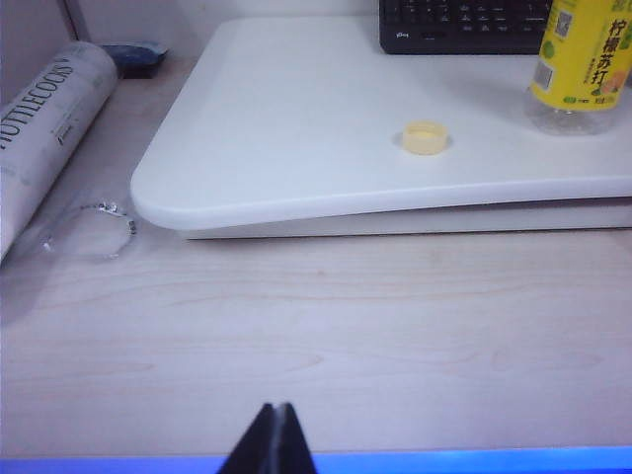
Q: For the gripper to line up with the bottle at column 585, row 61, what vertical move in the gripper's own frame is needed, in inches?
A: 1.4 inches up.
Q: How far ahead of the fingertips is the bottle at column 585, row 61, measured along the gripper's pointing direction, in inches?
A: 10.9 inches.
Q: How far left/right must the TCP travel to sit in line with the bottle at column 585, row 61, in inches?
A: 7.5 inches to the right.
